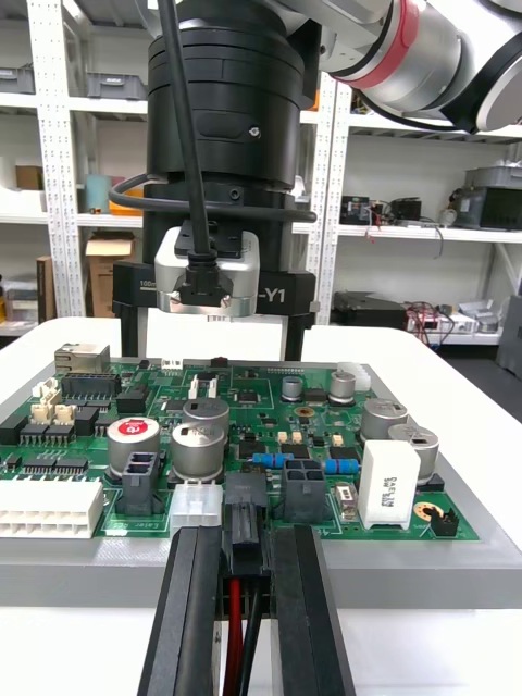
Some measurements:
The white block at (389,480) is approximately 0.02 m in width.
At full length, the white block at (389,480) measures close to 0.03 m.
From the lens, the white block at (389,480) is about 0.14 m away.
